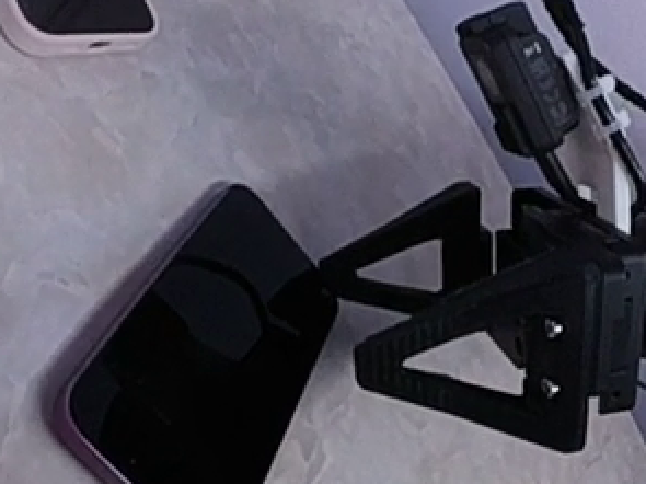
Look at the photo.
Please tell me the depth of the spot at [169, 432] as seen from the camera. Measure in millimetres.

227 mm

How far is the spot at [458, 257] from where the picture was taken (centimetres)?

33.2 cm

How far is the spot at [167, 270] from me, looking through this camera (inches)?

10.2 in

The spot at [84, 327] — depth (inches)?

9.1 in

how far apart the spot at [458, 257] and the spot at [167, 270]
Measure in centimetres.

13.3 cm

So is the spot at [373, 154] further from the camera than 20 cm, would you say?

yep

